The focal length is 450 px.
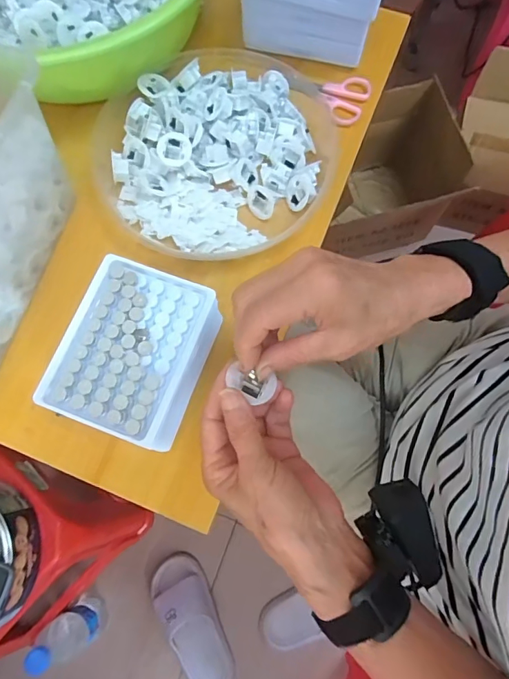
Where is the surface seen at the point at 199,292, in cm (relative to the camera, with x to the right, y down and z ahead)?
(-4.4, -3.7, 35.7)

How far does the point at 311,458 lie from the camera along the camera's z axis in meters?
0.43

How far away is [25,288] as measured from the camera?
0.41 m

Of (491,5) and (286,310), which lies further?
(491,5)

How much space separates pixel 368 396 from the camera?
49.2 centimetres

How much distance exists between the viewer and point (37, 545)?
22.89 inches

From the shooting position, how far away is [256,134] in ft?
1.44

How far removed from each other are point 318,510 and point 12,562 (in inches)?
17.42

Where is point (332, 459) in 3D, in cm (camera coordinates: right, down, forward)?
(7.6, 11.7, 43.5)

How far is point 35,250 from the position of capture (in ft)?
1.34

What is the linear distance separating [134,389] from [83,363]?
0.04m

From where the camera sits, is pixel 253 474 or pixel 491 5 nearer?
pixel 253 474

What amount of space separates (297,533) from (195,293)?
0.19m

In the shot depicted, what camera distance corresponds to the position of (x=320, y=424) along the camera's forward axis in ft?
1.45

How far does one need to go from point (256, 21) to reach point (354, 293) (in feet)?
1.21

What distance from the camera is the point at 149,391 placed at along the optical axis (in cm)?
33.2

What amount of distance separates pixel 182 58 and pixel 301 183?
0.18 m

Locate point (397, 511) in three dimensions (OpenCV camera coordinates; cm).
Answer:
(9.1, 10.9, 28.4)

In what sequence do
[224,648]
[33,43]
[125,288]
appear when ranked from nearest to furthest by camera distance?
[125,288] → [33,43] → [224,648]

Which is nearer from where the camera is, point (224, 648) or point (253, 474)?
point (253, 474)

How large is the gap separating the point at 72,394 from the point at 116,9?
373 mm

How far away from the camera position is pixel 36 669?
60.3 centimetres

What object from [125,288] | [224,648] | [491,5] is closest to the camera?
[125,288]
